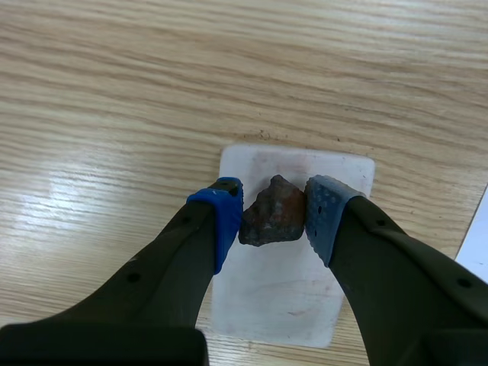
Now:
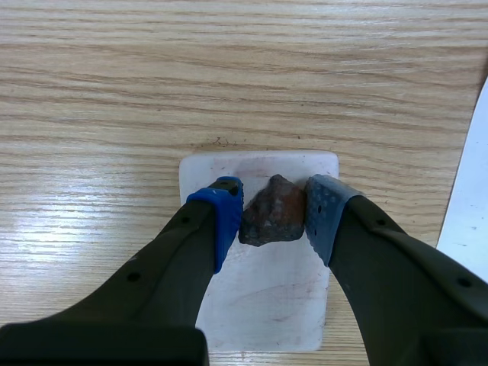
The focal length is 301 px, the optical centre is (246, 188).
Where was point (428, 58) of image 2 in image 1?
[474, 79]
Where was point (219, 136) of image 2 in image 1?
[262, 129]
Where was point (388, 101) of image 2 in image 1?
[429, 115]
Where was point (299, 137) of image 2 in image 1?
[338, 140]
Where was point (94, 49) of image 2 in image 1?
[157, 31]
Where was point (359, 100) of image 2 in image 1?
[401, 111]
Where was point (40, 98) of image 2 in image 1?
[96, 72]
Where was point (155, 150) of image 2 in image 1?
[199, 135]
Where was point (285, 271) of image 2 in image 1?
[308, 267]
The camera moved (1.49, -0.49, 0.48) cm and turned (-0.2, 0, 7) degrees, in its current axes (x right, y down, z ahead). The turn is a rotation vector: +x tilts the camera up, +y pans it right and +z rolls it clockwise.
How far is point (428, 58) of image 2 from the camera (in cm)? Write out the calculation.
In image 1: (474, 79)
Lens distortion: small
Corrected for the turn = (474, 79) rotated by (0.2, 0, -7) degrees = (459, 51)
Shift in x = 459 - 428 = 31 px
Pixels from centre = 459 - 246 = 213 px
Depth = (focal length · move right - pixels from centre · move ahead) / shift = (301 · 1.49 - 213 · 0.48) / 31 = (448.49 - 102.24) / 31 = 346.25 / 31 = 11.2 cm
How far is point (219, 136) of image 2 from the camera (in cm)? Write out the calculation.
In image 1: (262, 129)
Lens distortion: small
Corrected for the turn = (262, 129) rotated by (0.2, 0, -7) degrees = (255, 126)
Shift in x = 255 - 219 = 36 px
Pixels from centre = 255 - 246 = 9 px
Depth = (focal length · move right - pixels from centre · move ahead) / shift = (301 · 1.49 - 9 · 0.48) / 36 = (448.49 - 4.32) / 36 = 444.17 / 36 = 12.3 cm
